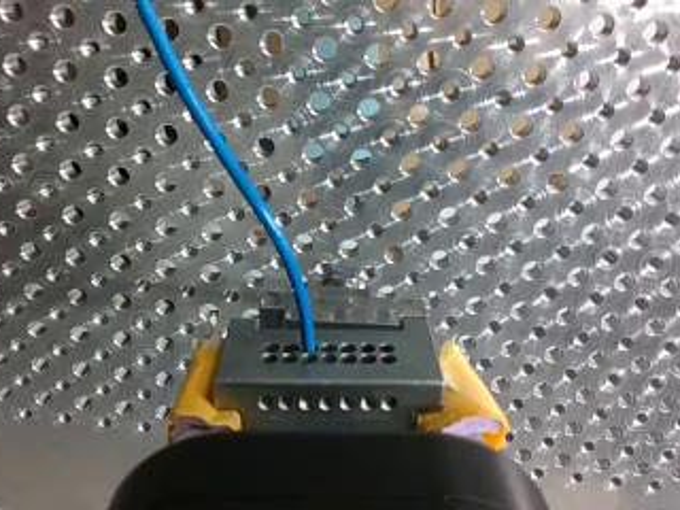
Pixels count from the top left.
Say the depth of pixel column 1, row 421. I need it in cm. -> Approx. 32.3cm.
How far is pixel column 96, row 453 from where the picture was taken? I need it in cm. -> Approx. 33.0cm.
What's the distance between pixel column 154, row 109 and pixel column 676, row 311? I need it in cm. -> Approx. 24.1cm.
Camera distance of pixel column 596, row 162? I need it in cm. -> Approx. 26.5cm.
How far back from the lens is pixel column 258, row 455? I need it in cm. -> Approx. 8.7cm.
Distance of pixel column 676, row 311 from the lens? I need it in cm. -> Approx. 29.0cm.
